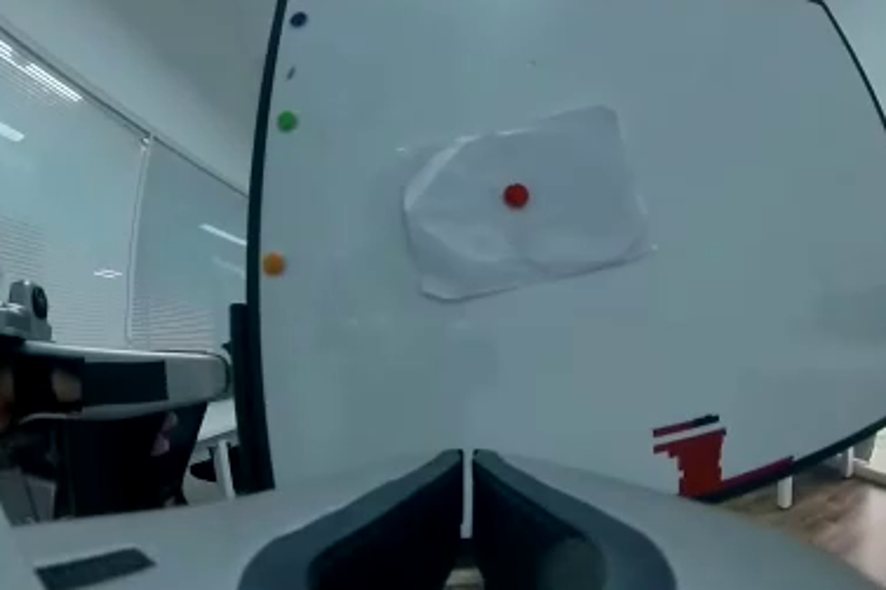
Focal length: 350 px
From this vantage point, how far off is the paper at (572, 219)? [inches] No need to be exact. Answer: 17
How far back from the lens is the whiteboard at (772, 332)? [inches] No need to be exact. Answer: 15
Length of the paper at (572, 219) (longest side)? [inches] No need to be exact. Answer: 12
